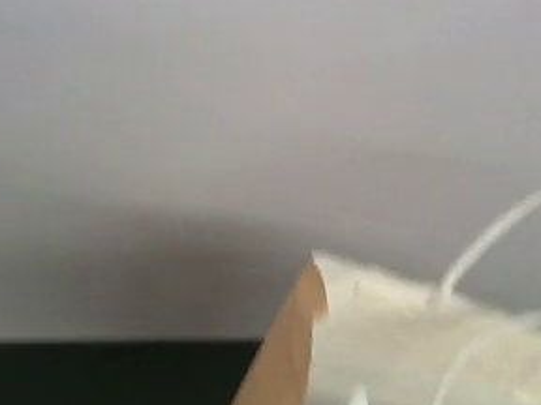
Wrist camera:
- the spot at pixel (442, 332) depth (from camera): 36.5cm
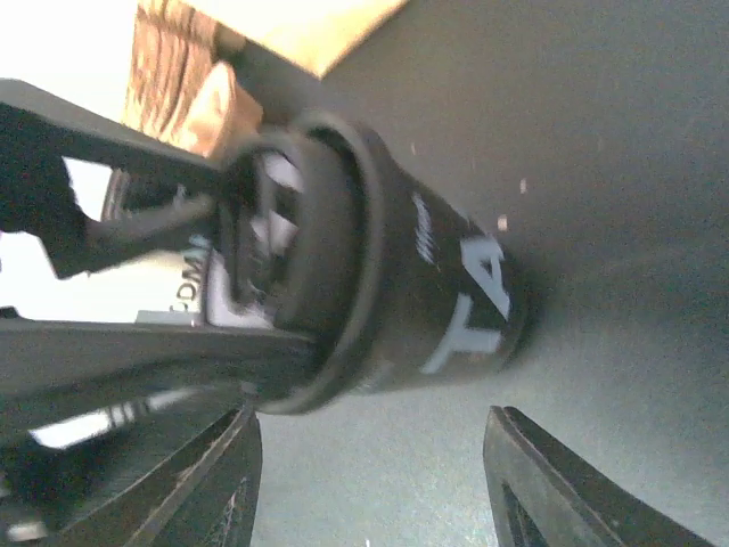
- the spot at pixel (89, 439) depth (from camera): 10.3cm
